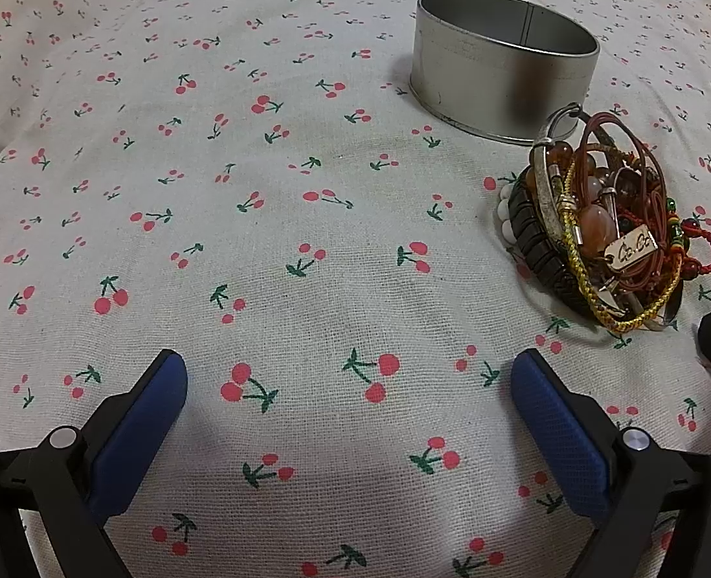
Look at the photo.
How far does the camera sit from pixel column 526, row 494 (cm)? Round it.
Around 8 centimeters.
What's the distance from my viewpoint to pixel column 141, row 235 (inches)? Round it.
Around 6 inches.
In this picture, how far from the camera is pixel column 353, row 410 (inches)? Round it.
Around 4 inches.
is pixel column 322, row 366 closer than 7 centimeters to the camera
No.
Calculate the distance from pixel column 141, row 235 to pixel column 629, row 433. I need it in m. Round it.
Around 0.18 meters.
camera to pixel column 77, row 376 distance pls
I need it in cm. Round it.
Around 11 centimeters.
